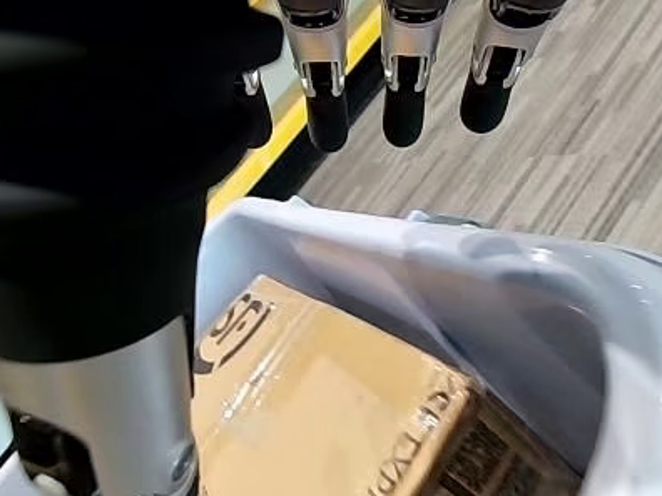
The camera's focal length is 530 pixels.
Check which of the spot at pixel (157,368) and the spot at pixel (423,206) is farther from the camera. Reply in plain English.
Of the spot at pixel (157,368) and the spot at pixel (423,206), the more remote from the camera is the spot at pixel (423,206).
Give an estimate of the distance between the spot at pixel (423,206) and the spot at pixel (291,298). [inches] Reply in plain English.
Measured point to point, the spot at pixel (423,206) and the spot at pixel (291,298) are 31.3 inches apart.
Depth-wise, which is further back, the spot at pixel (570,34) or the spot at pixel (587,296)? Reply in plain English.
For the spot at pixel (570,34) versus the spot at pixel (587,296), the deeper object is the spot at pixel (570,34).
How far does the spot at pixel (291,298) lie from the point of view of this shot? [inches] Reply in plain English.
Measured from the camera, the spot at pixel (291,298) is 11.1 inches away.
Tell me how far into the scene the spot at pixel (612,293) sits, measured from the camera. [inches] Reply in plain English.
The spot at pixel (612,293) has a depth from the camera of 3.9 inches.
